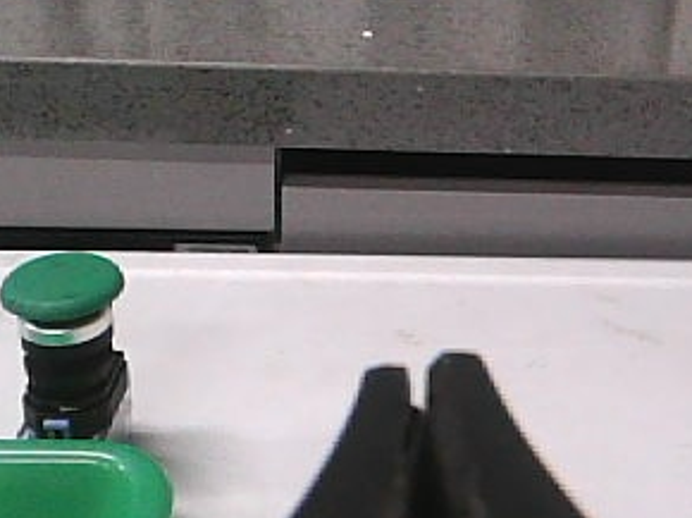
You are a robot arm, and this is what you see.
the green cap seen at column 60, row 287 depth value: 15.1 in.
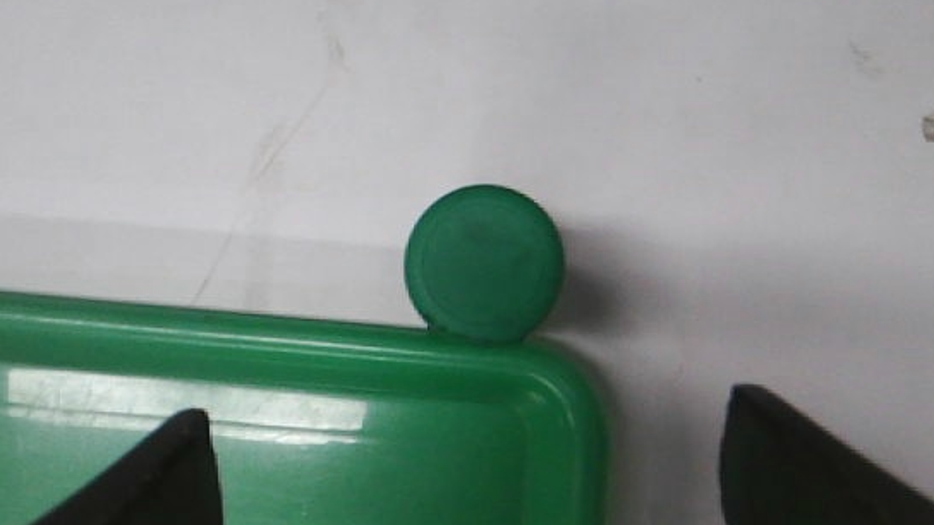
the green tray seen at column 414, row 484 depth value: 10.7 in.
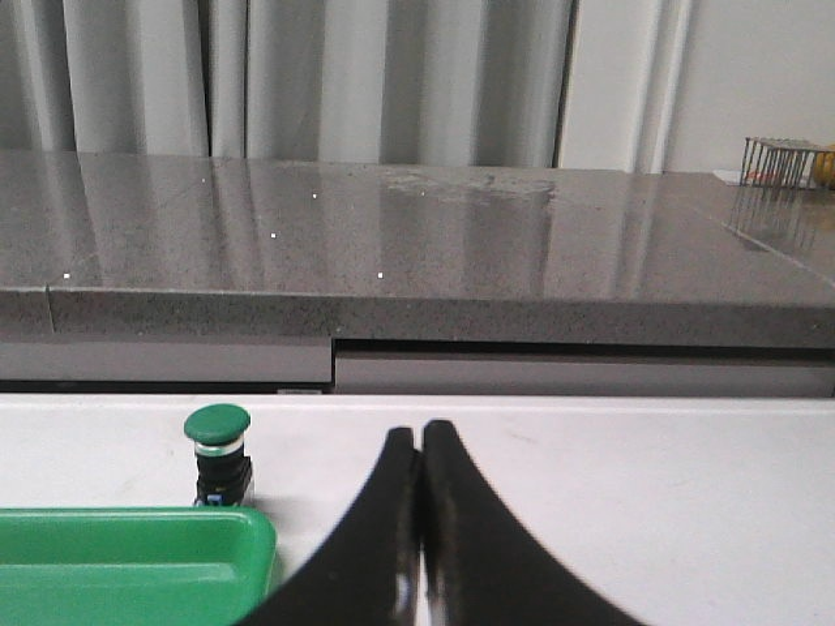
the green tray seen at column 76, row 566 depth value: 15.1 in.
